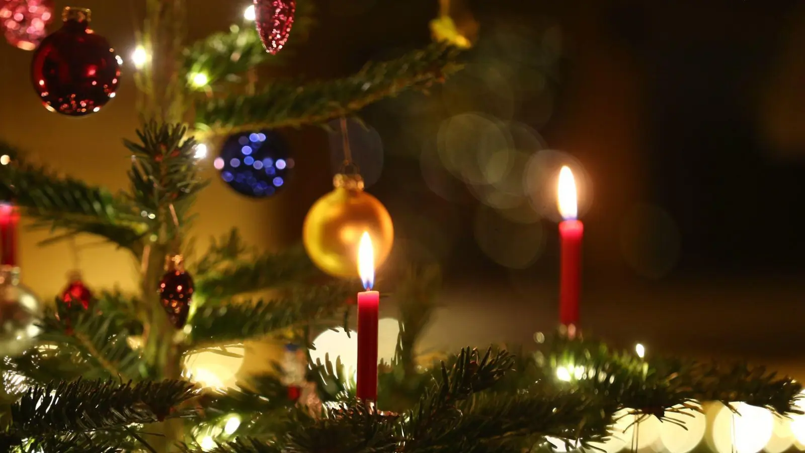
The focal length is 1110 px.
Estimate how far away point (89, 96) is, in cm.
70.8
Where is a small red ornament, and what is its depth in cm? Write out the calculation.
Pixel: (75, 68)
Edges: (75, 115), (76, 8)
Span in pixels = sqrt((76 - 75)^2 + (115 - 8)^2) = 107 px
Physical span: about 6.8 cm
Depth = focal length * physical span / span in pixels = 1110 * 6.8 / 107 = 70.5 cm
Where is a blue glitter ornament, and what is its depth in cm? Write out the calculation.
Pixel: (255, 163)
Edges: (213, 161), (293, 165)
Span in pixels = sqrt((293 - 213)^2 + (165 - 161)^2) = 80 px
Physical span: about 6.2 cm
Depth = focal length * physical span / span in pixels = 1110 * 6.2 / 80 = 86.0 cm
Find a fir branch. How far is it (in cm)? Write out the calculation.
Pixel: (326, 94)
Edges: (195, 128), (459, 63)
Span in pixels = sqrt((459 - 195)^2 + (128 - 63)^2) = 272 px
Physical span: about 18.3 cm
Depth = focal length * physical span / span in pixels = 1110 * 18.3 / 272 = 74.7 cm
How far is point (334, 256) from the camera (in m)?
0.840
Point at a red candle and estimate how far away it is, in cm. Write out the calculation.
Pixel: (366, 323)
Edges: (366, 233), (368, 399)
Span in pixels = sqrt((368 - 366)^2 + (399 - 233)^2) = 166 px
Physical span: about 9.3 cm
Depth = focal length * physical span / span in pixels = 1110 * 9.3 / 166 = 62.2 cm
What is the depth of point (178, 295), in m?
0.725
